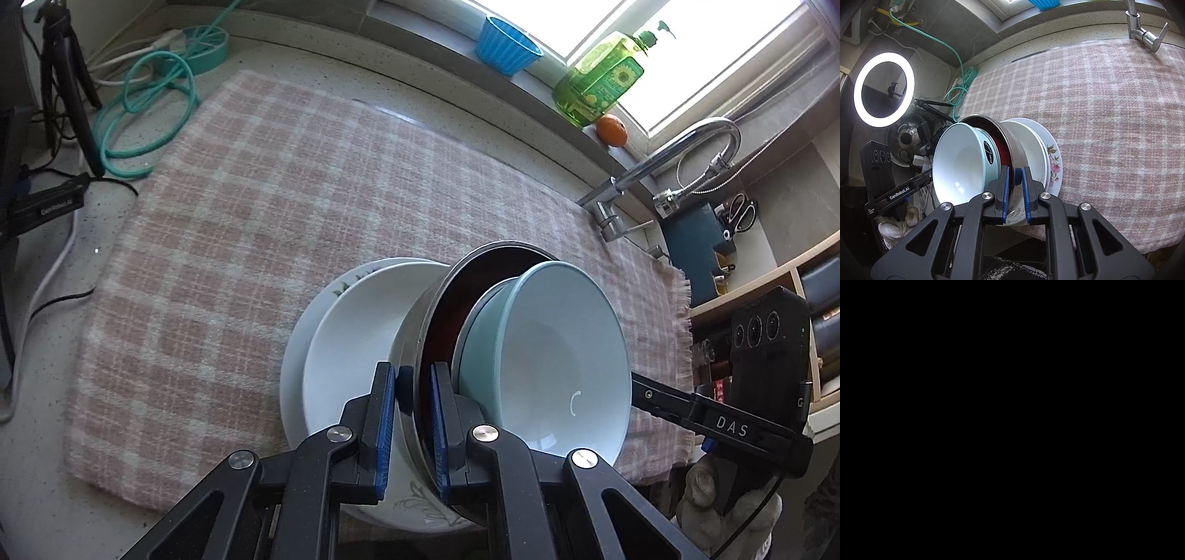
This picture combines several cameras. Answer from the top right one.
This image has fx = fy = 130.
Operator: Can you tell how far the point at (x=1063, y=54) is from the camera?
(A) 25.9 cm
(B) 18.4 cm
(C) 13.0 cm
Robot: (A)
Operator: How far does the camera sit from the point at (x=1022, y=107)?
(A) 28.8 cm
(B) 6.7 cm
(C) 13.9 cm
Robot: (A)
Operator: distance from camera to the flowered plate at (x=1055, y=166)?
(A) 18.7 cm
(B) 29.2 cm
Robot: (A)
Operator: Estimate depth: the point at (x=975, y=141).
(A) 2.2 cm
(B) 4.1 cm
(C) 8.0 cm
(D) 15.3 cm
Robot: (D)
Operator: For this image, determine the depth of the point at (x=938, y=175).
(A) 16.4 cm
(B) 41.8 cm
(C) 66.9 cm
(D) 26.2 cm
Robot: (A)
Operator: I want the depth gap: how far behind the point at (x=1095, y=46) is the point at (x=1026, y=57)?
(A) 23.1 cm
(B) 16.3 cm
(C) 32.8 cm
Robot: (B)
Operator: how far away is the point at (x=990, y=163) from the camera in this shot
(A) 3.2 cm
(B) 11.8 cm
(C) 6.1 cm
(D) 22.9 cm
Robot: (B)
